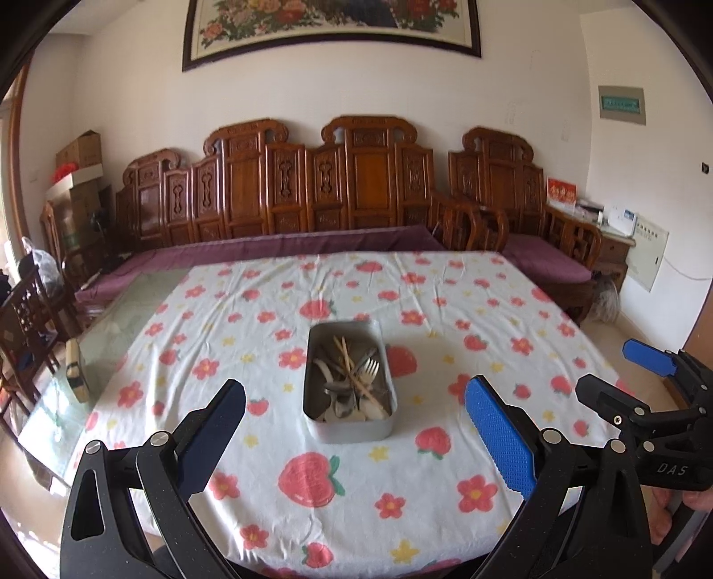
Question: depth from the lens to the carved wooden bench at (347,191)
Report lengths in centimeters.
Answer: 138.3

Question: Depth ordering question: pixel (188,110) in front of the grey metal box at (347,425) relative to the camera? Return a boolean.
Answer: False

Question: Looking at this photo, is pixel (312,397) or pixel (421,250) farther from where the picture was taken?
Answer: pixel (421,250)

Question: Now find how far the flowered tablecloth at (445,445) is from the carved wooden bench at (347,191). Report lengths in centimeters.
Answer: 133.2

